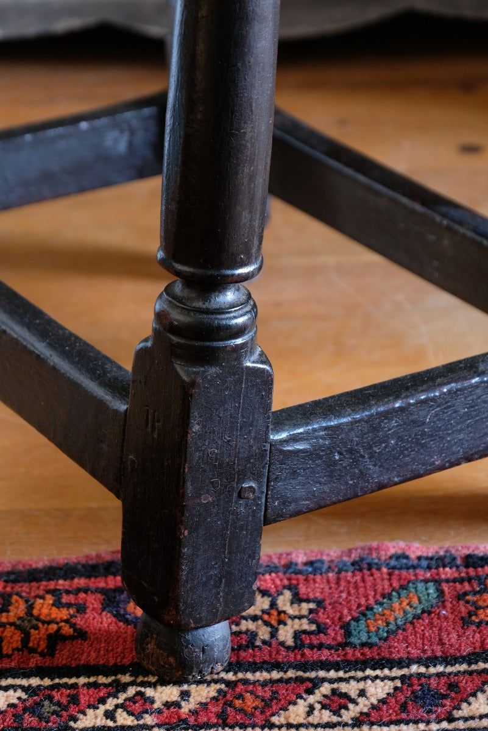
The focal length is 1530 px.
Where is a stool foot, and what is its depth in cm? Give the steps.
Pixel: (182, 649)
Edges: (136, 647), (229, 652)
Size in the image = sqrt((229 - 136)^2 + (652 - 647)^2) = 93 px
True size ≈ 4.0 cm
Depth = focal length * true size / size in the image = 1530 * 4.0 / 93 = 65.8 cm
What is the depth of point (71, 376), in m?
0.671
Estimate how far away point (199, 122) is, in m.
0.578
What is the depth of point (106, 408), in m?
0.649
